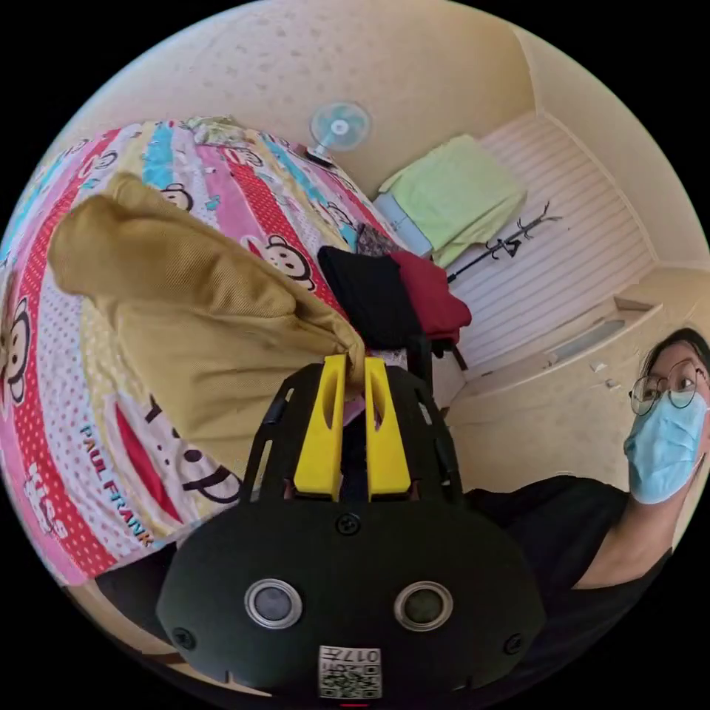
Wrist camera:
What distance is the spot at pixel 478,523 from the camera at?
Roughly 4.4 cm from the viewpoint.
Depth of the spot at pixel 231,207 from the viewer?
The camera is 42.1 cm from the spot at pixel 231,207.
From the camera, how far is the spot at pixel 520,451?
77.0 cm from the camera.
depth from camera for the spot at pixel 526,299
Approximately 176.2 cm.
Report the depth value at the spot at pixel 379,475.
6.5 cm or so.
